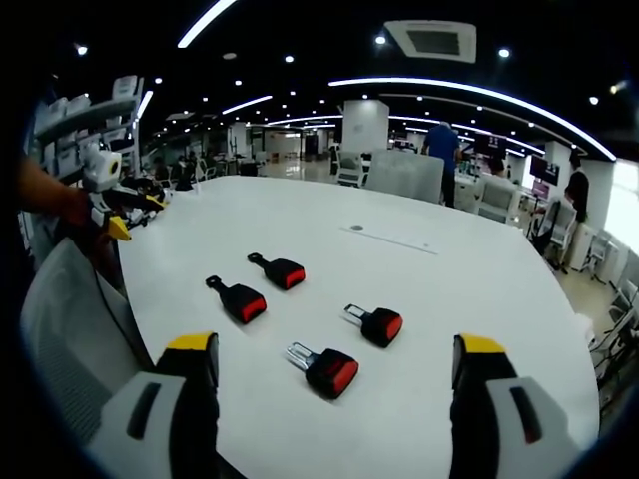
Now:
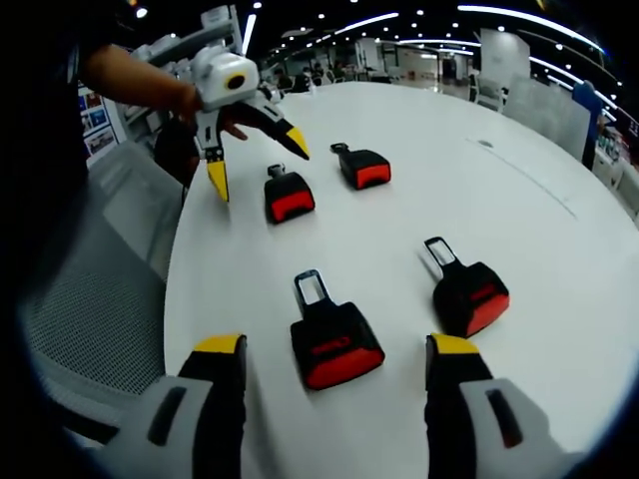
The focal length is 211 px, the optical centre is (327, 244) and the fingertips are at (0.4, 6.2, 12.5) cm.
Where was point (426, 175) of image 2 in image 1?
[325, 266]
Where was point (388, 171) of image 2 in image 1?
[303, 272]
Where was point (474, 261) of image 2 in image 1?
[375, 309]
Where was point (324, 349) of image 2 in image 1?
[332, 370]
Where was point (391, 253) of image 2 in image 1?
[327, 321]
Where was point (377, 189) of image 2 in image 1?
[299, 285]
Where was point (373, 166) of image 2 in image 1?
[294, 271]
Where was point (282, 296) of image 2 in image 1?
[280, 364]
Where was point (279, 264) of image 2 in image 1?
[265, 348]
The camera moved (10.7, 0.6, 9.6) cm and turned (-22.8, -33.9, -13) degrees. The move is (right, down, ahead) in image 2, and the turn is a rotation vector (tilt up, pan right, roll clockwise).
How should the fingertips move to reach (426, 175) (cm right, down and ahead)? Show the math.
Same point in image 1: (325, 266)
Lens distortion: too large to triangulate
Depth: about 25.4 cm
Right of the camera: about 13.6 cm
Down from the camera: about -9.5 cm
From the fingertips = (right, down, depth) - fingertips = (13.6, -9.5, 25.4) - (0.4, 6.2, 12.5) = (13.2, -15.7, 12.9) cm
Would the fingertips close on that exact spot? no
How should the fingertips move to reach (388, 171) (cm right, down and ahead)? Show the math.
Same point in image 1: (303, 272)
Lens distortion: too large to triangulate
Depth: about 23.5 cm
Right of the camera: about 7.4 cm
Down from the camera: about -8.8 cm
From the fingertips = (right, down, depth) - fingertips = (7.4, -8.8, 23.5) - (0.4, 6.2, 12.5) = (7.0, -15.0, 11.0) cm
Would the fingertips close on that exact spot? no
